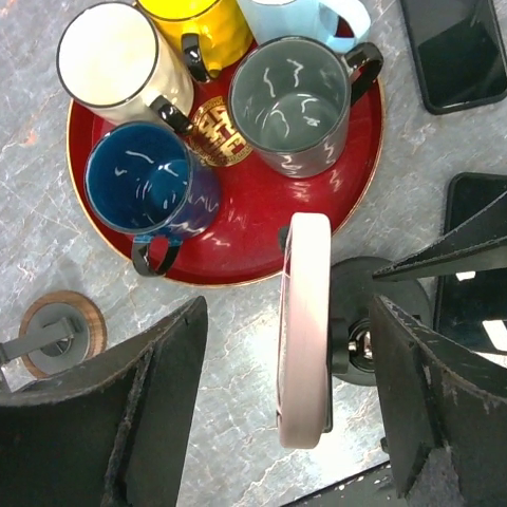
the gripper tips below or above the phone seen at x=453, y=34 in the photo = below
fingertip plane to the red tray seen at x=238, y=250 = 16.9 centimetres
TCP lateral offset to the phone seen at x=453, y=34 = 14.7 centimetres to the right
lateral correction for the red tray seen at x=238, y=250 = left
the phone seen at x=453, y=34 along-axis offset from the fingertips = 30.5 centimetres
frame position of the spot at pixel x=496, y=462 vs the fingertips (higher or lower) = lower
